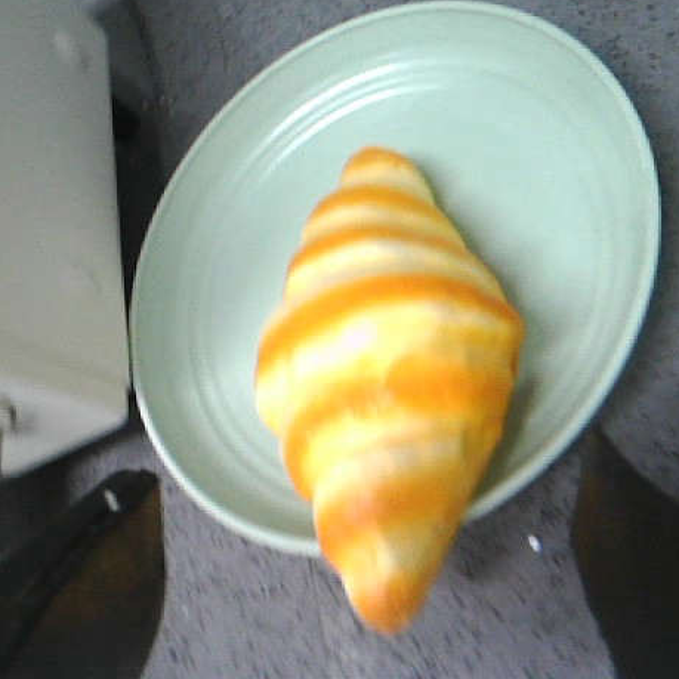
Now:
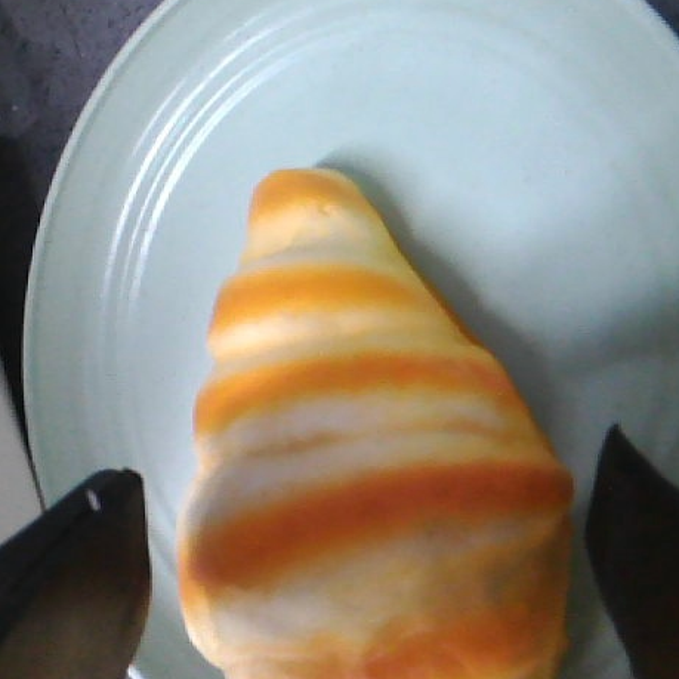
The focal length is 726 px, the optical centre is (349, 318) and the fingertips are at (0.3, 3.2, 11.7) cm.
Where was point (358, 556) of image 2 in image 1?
[396, 312]
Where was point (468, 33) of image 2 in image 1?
[506, 94]
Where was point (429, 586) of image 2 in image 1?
[434, 338]
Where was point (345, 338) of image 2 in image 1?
[403, 222]
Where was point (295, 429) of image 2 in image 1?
[365, 256]
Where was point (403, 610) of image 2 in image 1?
[416, 348]
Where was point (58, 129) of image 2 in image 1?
[194, 117]
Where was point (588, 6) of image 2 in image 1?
[580, 82]
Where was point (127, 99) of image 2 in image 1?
[269, 94]
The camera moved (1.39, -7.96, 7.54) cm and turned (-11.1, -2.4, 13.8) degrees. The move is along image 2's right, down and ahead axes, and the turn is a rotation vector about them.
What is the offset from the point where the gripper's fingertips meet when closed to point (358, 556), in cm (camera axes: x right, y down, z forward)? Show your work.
In image 1: (396, 312)
Lens distortion: small
With the camera's turn undone = (396, 312) rotated by (11.1, 2.4, -13.8) degrees = (408, 155)
Shift in y = 155 - 556 = -401 px
Pixels from centre = 155 - 318 = -163 px
Depth = (focal length × move down - pixels from centre × move ahead) / shift = (726 × (-7.96) - (-163) × 7.54) / (-401) = (-5778.96 - (-1229.02)) / (-401) = -4549.94 / (-401) = 11.3 cm
Right of the camera = (x - centre x) × depth / focal length = (358 - 349) × 11.3 / 726 = 0.1 cm
Down from the camera = (y - centre y) × depth / focal length = (556 - 318) × 11.3 / 726 = 3.7 cm
Offset = (right, down, depth) - fingertips = (0.1, 3.7, 11.3) - (0.3, 3.2, 11.7) = (-0.2, 0.5, -0.4) cm
If I closed now, would that point be between the fingertips? yes
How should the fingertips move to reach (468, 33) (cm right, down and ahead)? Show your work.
In image 1: (506, 94)
Lens distortion: small
With the camera's turn undone = (506, 94) rotated by (11.1, 2.4, -13.8) degrees = (472, -113)
Shift in y = -113 - 33 = -146 px
Pixels from centre = -113 - 318 = -431 px
Depth = (focal length × move down - pixels from centre × move ahead) / shift = (726 × (-7.96) - (-431) × 7.54) / (-146) = (-5778.96 - (-3249.74)) / (-146) = -2529.22 / (-146) = 17.3 cm
Right of the camera = (x - centre x) × depth / focal length = (468 - 349) × 17.3 / 726 = 2.8 cm
Down from the camera = (y - centre y) × depth / focal length = (33 - 318) × 17.3 / 726 = -6.8 cm
Offset = (right, down, depth) - fingertips = (2.8, -6.8, 17.3) - (0.3, 3.2, 11.7) = (2.5, -10.0, 5.6) cm
If I closed now, would that point be between the fingertips? no
